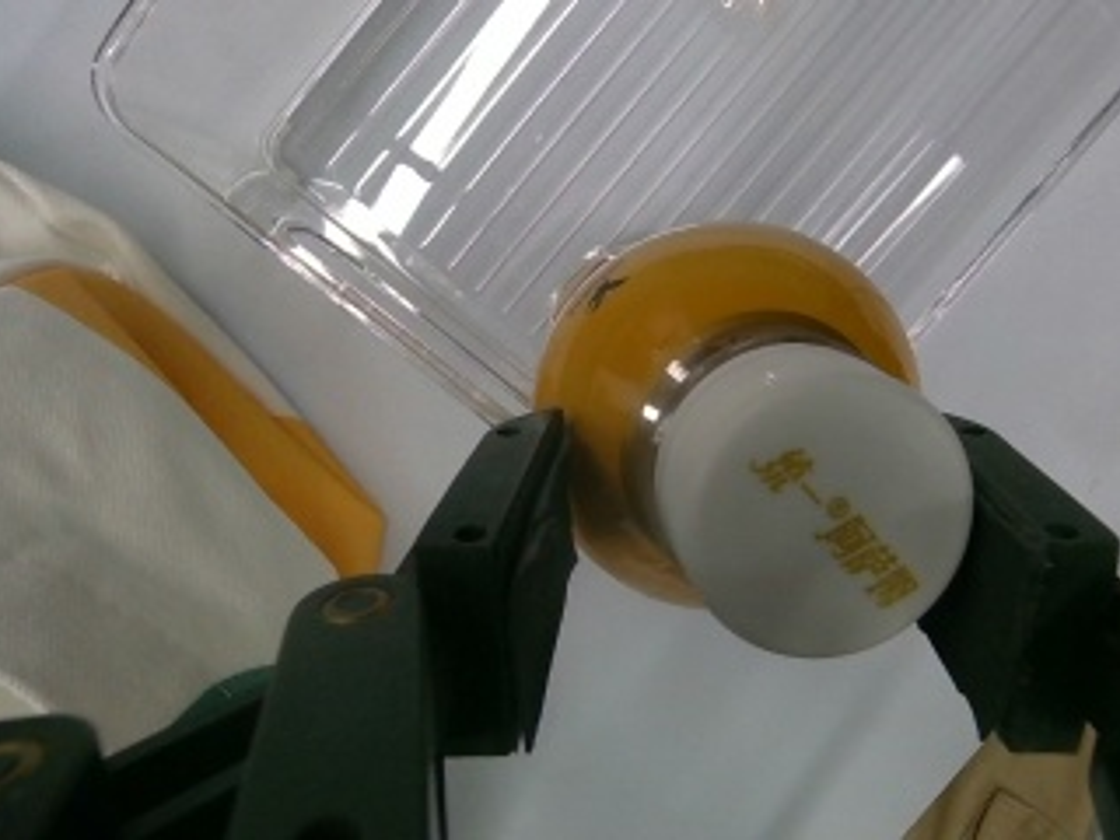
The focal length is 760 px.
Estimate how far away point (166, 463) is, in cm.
15.0
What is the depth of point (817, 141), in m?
0.229
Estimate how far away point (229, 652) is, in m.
0.137
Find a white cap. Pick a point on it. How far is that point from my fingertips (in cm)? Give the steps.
Where the fingertips would meet: at (726, 470), depth ≈ 11.4 cm
White cap: at (813, 474), depth ≈ 6.1 cm
Forward = object depth - fingertip depth = 6.1 - 11.4 = -5.3 cm
Right of the fingertips ≈ 0.3 cm
Down from the fingertips ≈ -0.3 cm
Straight-line distance = √(forward² + right² + down²) = √((-5.3)² + 0.3² + (-0.3)²) = 5.3 cm
